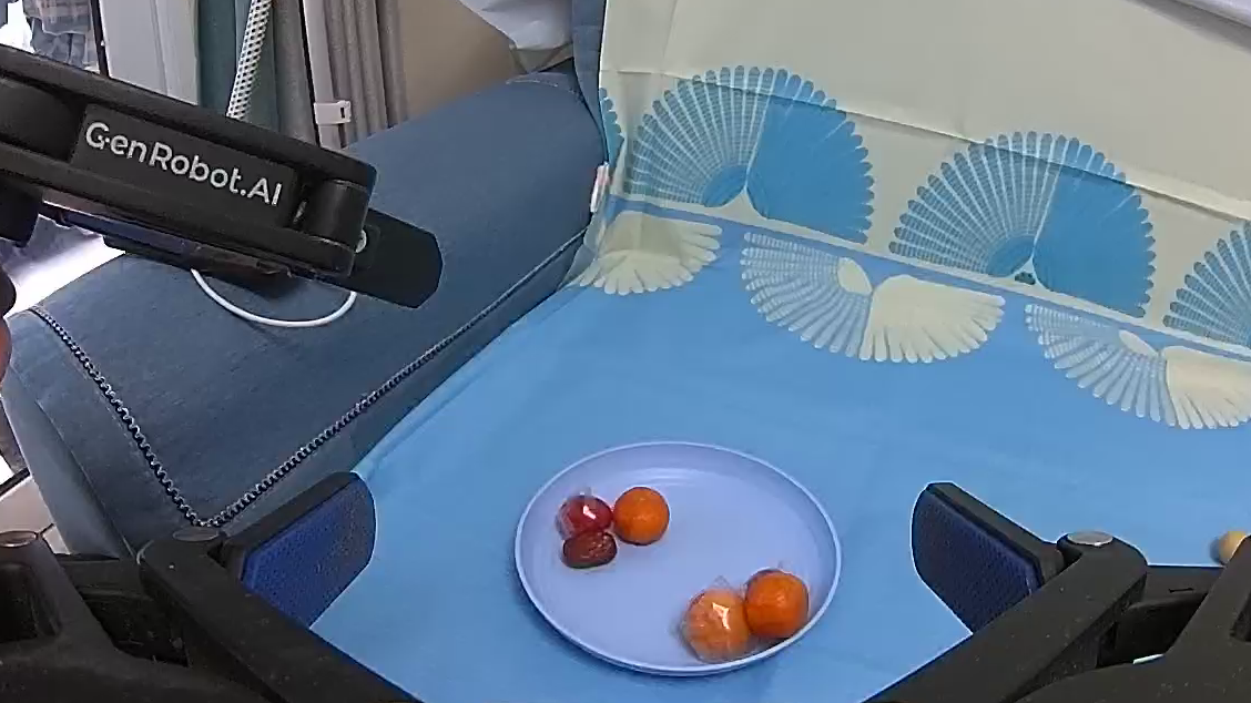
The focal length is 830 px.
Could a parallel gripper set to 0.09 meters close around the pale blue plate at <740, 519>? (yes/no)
No
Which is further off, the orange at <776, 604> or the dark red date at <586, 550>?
The dark red date
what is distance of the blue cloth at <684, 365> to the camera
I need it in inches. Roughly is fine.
28 inches
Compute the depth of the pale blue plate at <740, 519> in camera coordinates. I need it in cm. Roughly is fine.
54 centimeters
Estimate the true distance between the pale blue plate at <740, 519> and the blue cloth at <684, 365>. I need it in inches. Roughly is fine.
8 inches
